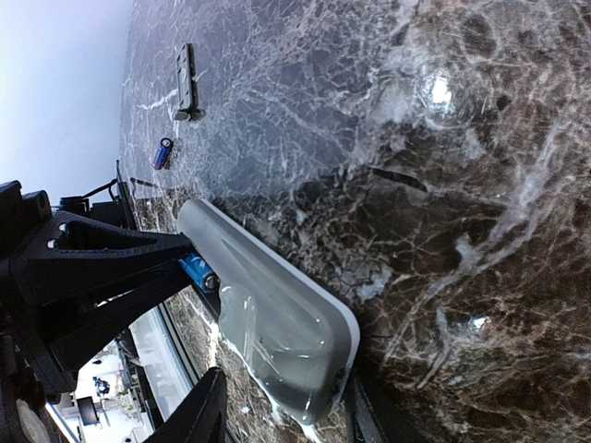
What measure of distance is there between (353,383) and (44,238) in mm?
137

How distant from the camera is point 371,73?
0.08m

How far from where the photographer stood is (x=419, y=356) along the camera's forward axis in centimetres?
7.5

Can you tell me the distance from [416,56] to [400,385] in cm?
9.0

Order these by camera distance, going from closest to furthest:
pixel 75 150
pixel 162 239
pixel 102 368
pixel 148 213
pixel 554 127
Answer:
1. pixel 554 127
2. pixel 162 239
3. pixel 148 213
4. pixel 75 150
5. pixel 102 368

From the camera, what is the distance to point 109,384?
2467mm

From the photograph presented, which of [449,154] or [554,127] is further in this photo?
[449,154]

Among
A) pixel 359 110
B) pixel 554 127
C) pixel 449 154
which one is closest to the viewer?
pixel 554 127

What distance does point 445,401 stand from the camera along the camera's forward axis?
0.222 ft

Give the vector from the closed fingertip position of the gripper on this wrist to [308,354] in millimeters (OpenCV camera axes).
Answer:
(6, -15, -10)

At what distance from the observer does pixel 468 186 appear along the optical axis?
61 mm

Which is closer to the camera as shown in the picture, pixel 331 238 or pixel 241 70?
pixel 331 238

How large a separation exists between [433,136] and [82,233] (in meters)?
0.16

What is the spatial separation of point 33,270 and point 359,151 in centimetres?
12.1

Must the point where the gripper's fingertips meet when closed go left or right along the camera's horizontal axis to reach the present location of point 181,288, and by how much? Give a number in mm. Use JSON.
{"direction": "left", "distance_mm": 51}

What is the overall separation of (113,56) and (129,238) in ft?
2.04

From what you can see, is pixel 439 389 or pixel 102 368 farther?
pixel 102 368

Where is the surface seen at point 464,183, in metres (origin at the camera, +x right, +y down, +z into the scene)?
(0.039, -0.009, 0.062)

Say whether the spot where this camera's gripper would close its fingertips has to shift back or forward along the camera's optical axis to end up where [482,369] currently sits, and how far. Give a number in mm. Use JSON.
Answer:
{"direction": "back", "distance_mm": 34}

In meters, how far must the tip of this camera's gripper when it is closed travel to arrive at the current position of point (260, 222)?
0.07

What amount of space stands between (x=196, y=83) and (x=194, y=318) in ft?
0.59

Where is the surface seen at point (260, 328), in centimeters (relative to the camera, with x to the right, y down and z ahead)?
(-0.8, 3.4, 9.8)

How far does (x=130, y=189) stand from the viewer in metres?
0.48

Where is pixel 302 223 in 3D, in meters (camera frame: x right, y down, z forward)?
(0.005, 0.001, 0.112)

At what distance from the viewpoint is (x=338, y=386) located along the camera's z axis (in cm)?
8.6

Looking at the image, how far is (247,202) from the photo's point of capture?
0.471ft

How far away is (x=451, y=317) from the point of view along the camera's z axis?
6.7 cm
